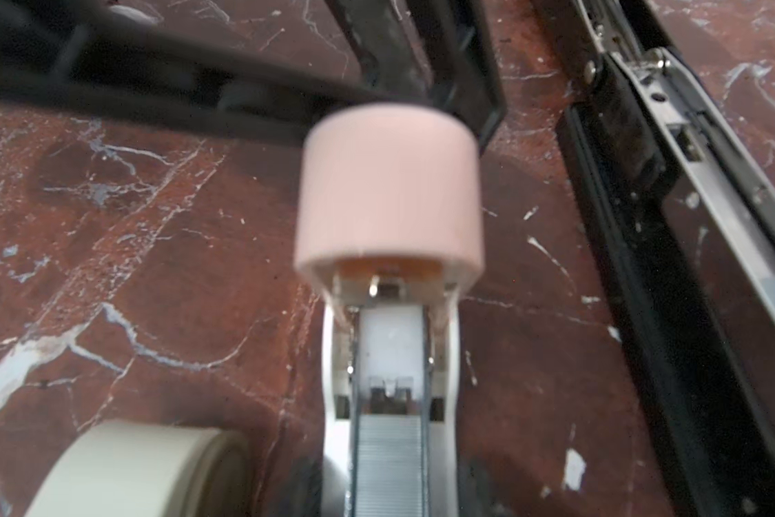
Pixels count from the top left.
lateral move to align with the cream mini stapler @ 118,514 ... 4.0 centimetres to the left.
